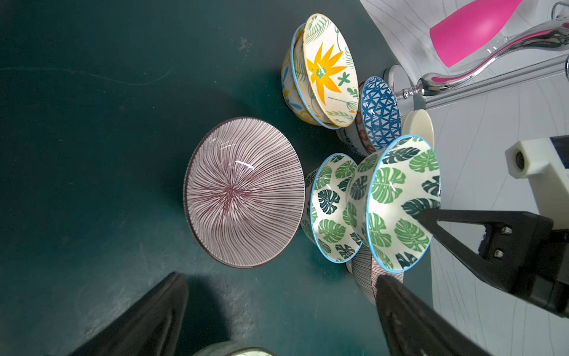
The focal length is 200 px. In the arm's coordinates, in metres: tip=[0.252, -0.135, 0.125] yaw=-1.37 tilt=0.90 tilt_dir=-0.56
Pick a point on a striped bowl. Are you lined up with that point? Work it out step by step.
Striped bowl: at (243, 192)
Spot straight below the gripper: (226, 259)
Gap right in the picture ≈ 0.037 m
Gap up in the picture ≈ 0.047 m
Picture right, in the arm's axes = (cos(yaw), sin(yaw)) = (cos(-1.37), sin(-1.37)) = (0.199, -0.980)
Picture up, in the arm's axes = (-sin(yaw), cos(yaw)) = (0.980, 0.199)
Move = gap right × picture right + gap up × picture up = 0.037 × (0.199, -0.980) + 0.047 × (0.980, 0.199) = (0.053, -0.027) m
New position = tip + move = (0.252, -0.135) + (0.053, -0.027) = (0.305, -0.162) m
Length of the move = √(0.053² + (-0.027)²) = 0.059 m
Lined up (within 0.02 m)? 0.059 ≥ 0.02, so no
